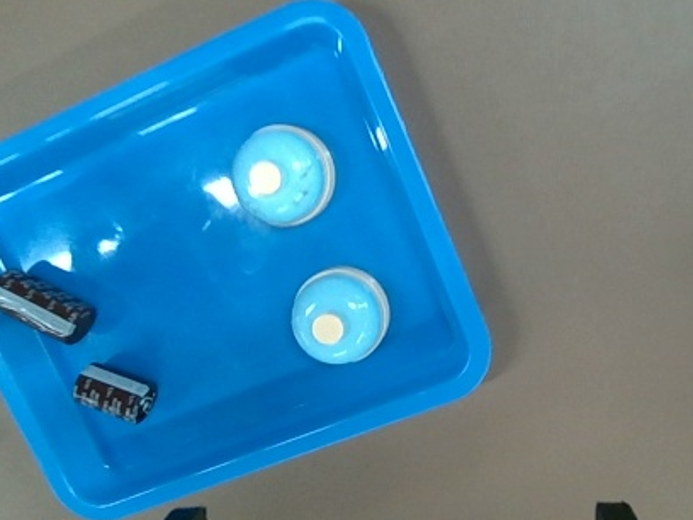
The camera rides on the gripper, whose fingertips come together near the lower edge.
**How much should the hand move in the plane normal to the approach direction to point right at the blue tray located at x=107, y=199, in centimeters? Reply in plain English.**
Move the gripper 21.7 cm to the left and 8.0 cm up.

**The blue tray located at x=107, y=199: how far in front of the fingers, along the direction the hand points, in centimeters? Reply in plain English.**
29.5 cm forward.

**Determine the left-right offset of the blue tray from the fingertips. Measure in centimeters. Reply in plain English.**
I'd say 21.7 cm to the left.

